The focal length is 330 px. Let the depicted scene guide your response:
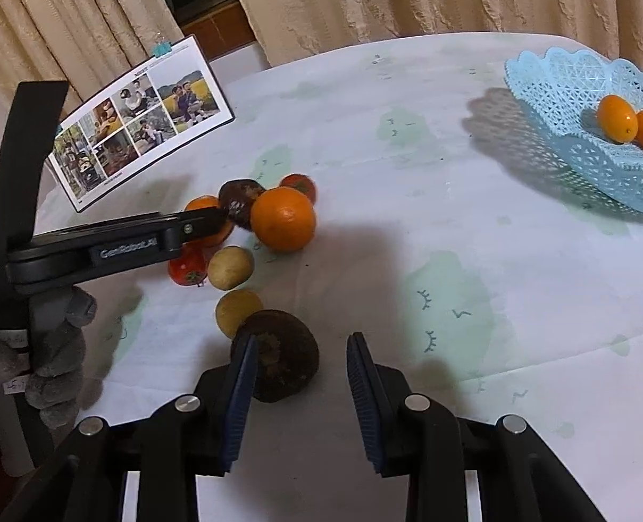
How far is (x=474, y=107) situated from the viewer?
0.259 meters

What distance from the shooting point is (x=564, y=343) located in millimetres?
114

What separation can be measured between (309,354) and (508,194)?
0.155 meters

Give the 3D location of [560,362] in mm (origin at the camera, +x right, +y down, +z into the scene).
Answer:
(106, 44, 110)

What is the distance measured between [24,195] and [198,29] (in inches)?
29.92

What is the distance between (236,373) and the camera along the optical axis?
91mm

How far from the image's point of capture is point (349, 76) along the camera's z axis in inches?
15.39

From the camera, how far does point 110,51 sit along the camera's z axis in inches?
19.59

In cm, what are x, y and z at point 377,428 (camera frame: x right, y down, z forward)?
(1.5, 4.2, 7.3)

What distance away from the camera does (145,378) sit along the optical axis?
17.1cm

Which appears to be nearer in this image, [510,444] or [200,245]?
[510,444]

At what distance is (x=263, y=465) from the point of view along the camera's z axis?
4.80 inches

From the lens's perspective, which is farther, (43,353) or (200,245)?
(200,245)

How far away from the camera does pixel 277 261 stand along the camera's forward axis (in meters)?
0.204

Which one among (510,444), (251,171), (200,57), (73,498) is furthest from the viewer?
(200,57)

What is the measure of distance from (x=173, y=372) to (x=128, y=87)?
40.7cm

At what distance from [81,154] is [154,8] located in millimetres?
419

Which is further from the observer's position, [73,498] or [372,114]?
[372,114]

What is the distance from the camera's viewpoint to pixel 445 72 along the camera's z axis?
325mm

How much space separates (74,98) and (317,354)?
94.2 centimetres

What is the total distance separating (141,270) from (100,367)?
90 mm

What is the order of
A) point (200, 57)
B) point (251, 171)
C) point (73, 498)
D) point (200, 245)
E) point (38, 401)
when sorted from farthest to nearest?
point (200, 57) → point (251, 171) → point (200, 245) → point (38, 401) → point (73, 498)

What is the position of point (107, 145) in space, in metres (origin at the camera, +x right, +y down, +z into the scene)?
(-0.312, -0.172, 0.383)
